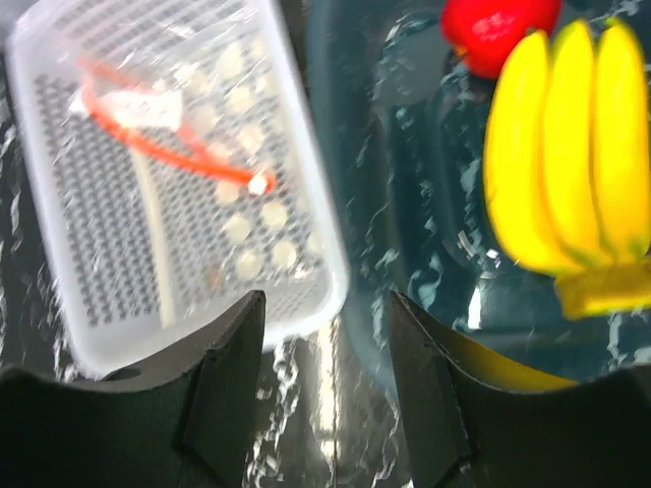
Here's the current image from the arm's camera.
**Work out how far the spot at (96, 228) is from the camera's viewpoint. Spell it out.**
Three hundred eighty-seven millimetres.

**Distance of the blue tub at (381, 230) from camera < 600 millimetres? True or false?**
True.

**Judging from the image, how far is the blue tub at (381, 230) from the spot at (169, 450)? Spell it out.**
Three hundred twenty millimetres.

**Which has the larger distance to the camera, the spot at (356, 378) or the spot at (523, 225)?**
The spot at (356, 378).

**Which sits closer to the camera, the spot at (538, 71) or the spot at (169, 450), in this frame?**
The spot at (169, 450).

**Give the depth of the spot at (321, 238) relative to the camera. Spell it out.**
Two hundred seventy-six millimetres.

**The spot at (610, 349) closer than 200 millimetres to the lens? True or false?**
False.

